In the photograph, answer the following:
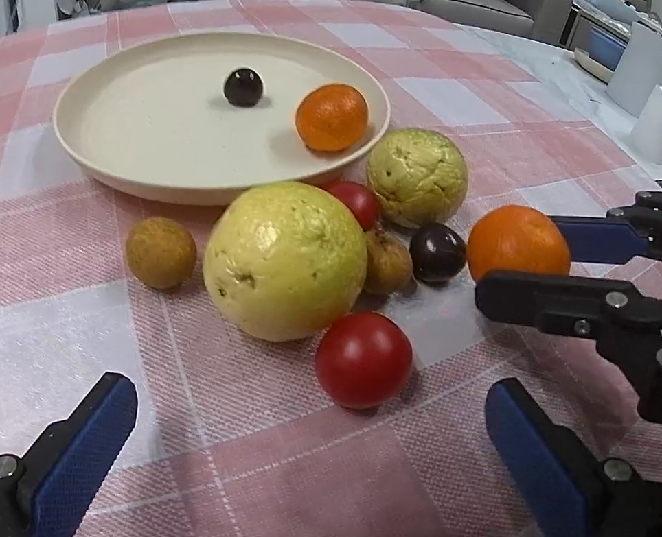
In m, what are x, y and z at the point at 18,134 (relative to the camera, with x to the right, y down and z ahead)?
(-0.202, -0.087, 0.209)

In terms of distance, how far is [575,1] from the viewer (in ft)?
4.288

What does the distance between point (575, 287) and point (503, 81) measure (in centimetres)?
35.1

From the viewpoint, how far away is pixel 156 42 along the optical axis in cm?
25.6

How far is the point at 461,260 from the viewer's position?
172 millimetres

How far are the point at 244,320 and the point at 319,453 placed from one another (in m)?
0.050

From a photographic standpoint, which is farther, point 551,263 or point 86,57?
point 86,57

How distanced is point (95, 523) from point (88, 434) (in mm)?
47

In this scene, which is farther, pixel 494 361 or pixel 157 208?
pixel 157 208

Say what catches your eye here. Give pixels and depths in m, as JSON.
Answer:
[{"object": "dark plum", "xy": [436, 253], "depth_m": 0.170}, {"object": "tomato", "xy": [364, 359], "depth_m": 0.124}]

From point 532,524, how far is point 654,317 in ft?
0.274

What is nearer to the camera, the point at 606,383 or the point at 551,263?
the point at 551,263

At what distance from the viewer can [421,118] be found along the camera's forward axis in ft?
0.935

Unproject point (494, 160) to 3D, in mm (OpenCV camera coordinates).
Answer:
(111, -72, 266)

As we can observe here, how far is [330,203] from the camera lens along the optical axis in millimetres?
130

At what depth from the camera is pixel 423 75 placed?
0.345m

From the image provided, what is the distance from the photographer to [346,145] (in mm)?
217

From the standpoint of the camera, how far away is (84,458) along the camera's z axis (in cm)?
7.6
